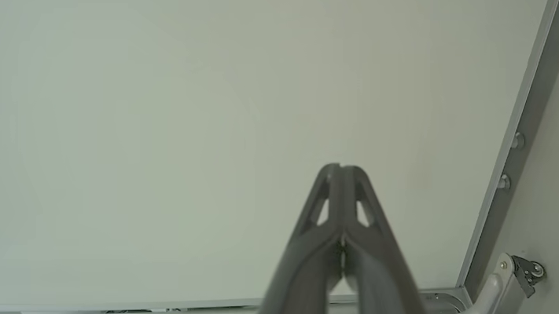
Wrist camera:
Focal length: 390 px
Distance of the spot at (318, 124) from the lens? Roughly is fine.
Somewhere near 69 centimeters.
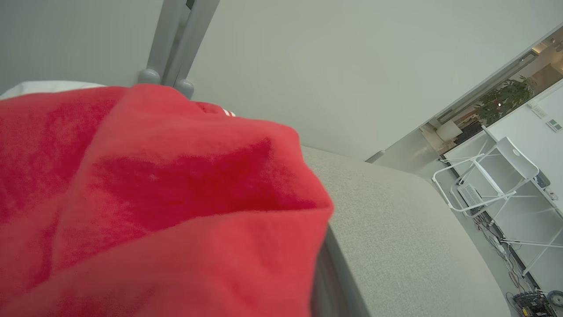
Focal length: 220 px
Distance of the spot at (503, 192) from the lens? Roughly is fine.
Somewhere near 209 centimeters.
